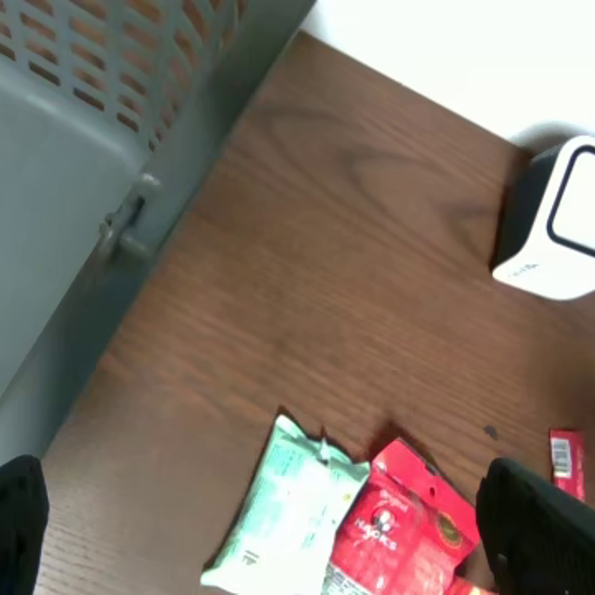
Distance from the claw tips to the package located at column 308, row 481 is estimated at 323mm.
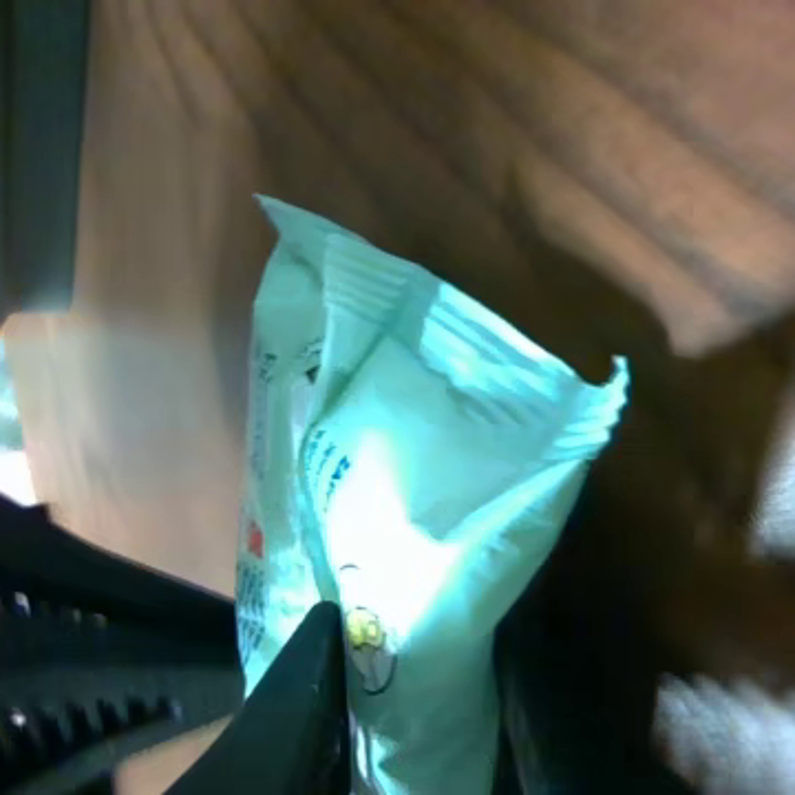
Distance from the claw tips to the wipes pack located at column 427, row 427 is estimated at 32mm.
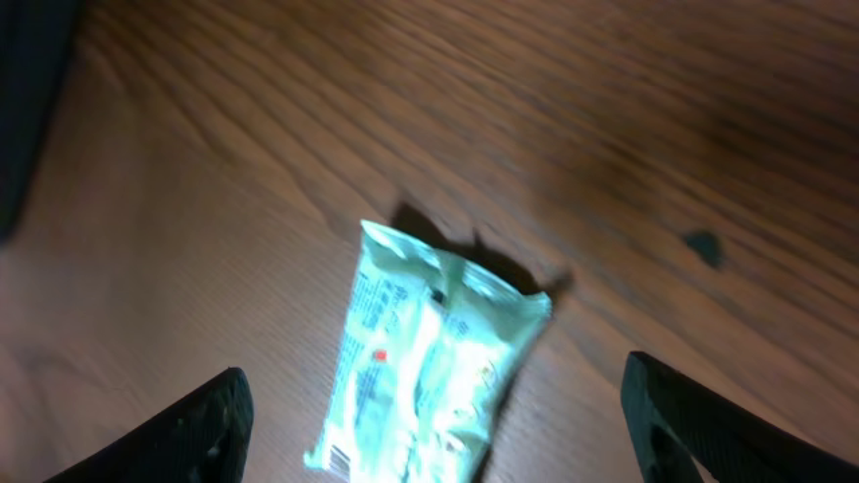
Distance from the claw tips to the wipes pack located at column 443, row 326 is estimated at 68mm.
